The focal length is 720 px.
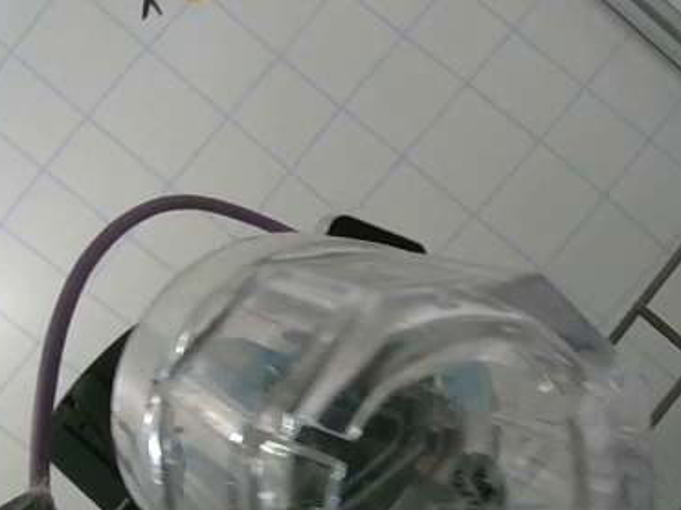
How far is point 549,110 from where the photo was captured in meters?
0.674

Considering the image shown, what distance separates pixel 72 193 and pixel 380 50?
1.043 feet

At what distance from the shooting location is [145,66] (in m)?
0.685

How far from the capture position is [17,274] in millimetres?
694

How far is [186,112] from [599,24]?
400 mm

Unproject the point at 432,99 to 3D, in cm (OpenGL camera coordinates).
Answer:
(8.8, 14.7, -67.7)

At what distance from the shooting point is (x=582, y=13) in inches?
26.35

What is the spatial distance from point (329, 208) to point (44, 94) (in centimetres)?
28.4

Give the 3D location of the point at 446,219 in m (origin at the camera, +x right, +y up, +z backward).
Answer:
(0.102, 0.034, -0.681)

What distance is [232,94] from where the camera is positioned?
68.3cm

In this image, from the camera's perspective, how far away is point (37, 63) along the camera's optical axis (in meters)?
0.687

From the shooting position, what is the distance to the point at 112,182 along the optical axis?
2.261ft

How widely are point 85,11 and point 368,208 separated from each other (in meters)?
0.318

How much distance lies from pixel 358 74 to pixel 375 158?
3.17 inches

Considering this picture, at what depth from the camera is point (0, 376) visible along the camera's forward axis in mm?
698

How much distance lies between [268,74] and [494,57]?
0.213 m

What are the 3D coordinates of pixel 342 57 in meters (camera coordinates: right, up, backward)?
(0.003, 0.185, -0.679)

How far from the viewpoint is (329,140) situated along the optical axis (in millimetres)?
682
